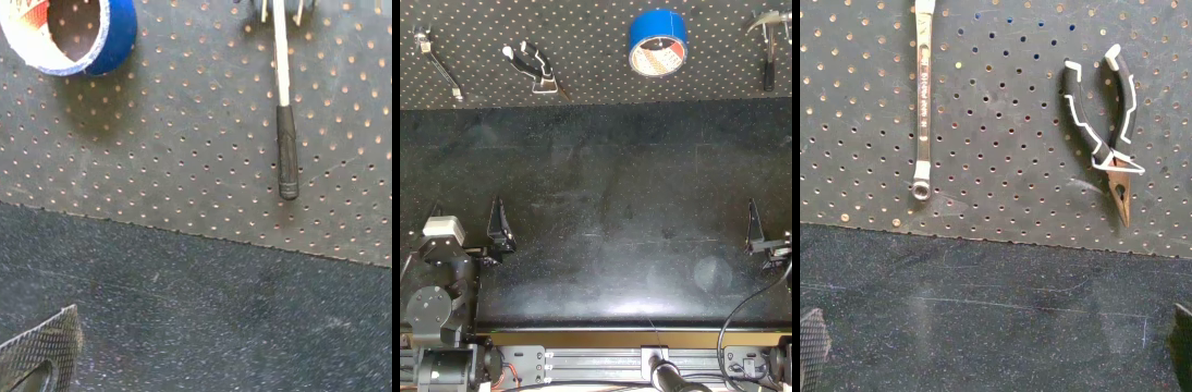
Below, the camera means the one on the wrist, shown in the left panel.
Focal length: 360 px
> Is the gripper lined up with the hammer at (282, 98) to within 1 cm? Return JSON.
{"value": false}
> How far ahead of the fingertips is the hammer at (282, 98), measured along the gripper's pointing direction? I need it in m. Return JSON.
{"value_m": 0.241}
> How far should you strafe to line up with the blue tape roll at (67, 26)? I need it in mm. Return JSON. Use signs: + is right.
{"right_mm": -168}
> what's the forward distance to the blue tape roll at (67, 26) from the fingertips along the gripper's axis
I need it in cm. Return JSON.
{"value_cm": 27.5}
